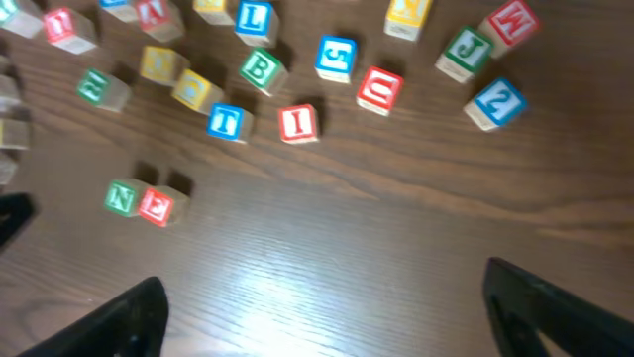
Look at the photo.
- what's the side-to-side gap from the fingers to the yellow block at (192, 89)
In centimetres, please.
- From here, 11.4 cm left.
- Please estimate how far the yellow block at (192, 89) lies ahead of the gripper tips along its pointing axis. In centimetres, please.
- 23.2 cm more.
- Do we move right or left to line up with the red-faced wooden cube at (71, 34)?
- That's left.
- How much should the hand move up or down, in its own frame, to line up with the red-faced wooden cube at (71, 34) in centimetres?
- Jog 6.9 cm up.
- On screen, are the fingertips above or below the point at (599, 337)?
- In the shot, the fingertips are above the point at (599, 337).
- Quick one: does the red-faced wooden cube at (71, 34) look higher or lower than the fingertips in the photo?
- The red-faced wooden cube at (71, 34) is higher in the photo.
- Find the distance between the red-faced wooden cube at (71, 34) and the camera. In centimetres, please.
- The red-faced wooden cube at (71, 34) sits about 31.9 cm away.
